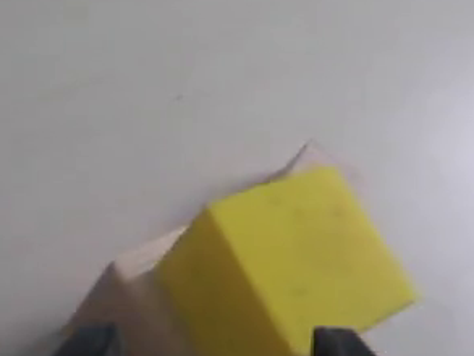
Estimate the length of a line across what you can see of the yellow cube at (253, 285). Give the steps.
True span ≈ 8.1 cm
Opposite edges: (183, 324), (370, 221)
Span in pixels = √((370 − 183)² + (324 − 221)²) = 213 px
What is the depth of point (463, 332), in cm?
46.2
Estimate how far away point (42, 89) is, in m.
0.436
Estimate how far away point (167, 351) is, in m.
0.304
